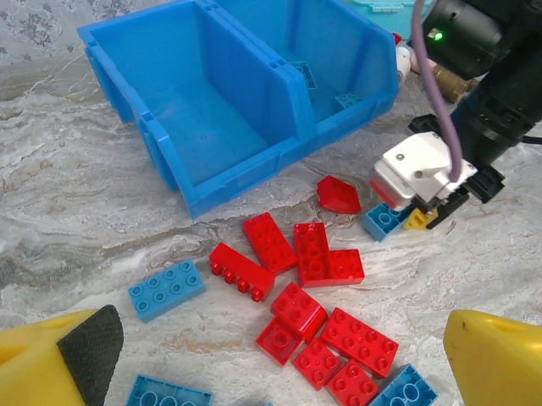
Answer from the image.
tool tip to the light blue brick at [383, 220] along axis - 255 mm
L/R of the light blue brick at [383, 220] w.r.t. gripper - right
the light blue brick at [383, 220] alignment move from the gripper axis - right by 115 mm, down by 103 mm
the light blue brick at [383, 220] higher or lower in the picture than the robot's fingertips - higher
